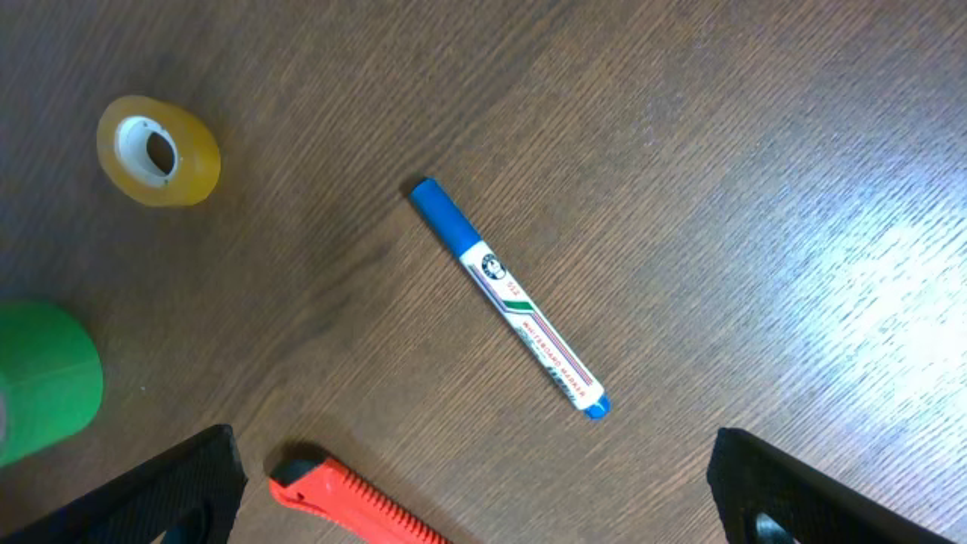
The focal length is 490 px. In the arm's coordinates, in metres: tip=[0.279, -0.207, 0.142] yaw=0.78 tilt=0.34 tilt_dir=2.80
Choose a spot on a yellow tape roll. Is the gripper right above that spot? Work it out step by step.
Yellow tape roll: at (173, 183)
Spot straight below the gripper: (525, 310)
Gap right in the image: about -0.179 m
Gap up in the image: about 0.060 m
Image right, in the arm's axes = (cos(yaw), sin(yaw)) = (cos(0.78), sin(0.78)) = (0.711, 0.703)
Image up, in the arm's axes = (-sin(yaw), cos(yaw)) = (-0.703, 0.711)
Move = gap right * image right + gap up * image up = -0.179 * (0.711, 0.703) + 0.060 * (-0.703, 0.711) = (-0.169, -0.083) m
New position = tip + move = (0.279, -0.207) + (-0.169, -0.083) = (0.110, -0.290) m
Length of the move = sqrt((-0.169)^2 + (-0.083)^2) = 0.188 m
Lined up (within 0.02 m)? 0.188 >= 0.02, so no
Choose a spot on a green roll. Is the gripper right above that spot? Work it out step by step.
Green roll: at (52, 377)
Spot straight below the gripper: (525, 310)
Gap right in the image: about -0.254 m
Gap up in the image: about -0.044 m
Image right, in the arm's axes = (cos(yaw), sin(yaw)) = (cos(0.78), sin(0.78)) = (0.711, 0.703)
Image up, in the arm's axes = (-sin(yaw), cos(yaw)) = (-0.703, 0.711)
Move = gap right * image right + gap up * image up = -0.254 * (0.711, 0.703) + (-0.044) * (-0.703, 0.711) = (-0.150, -0.210) m
New position = tip + move = (0.279, -0.207) + (-0.150, -0.210) = (0.129, -0.417) m
Length of the move = sqrt((-0.150)^2 + (-0.210)^2) = 0.258 m
Lined up (within 0.02 m)? 0.258 >= 0.02, so no
